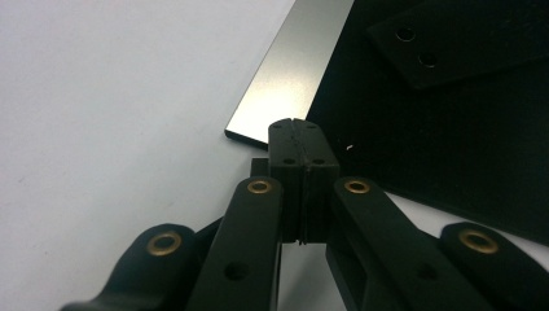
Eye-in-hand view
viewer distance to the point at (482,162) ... 9.8 centimeters
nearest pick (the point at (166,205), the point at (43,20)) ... the point at (166,205)
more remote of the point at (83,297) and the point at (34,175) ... the point at (34,175)
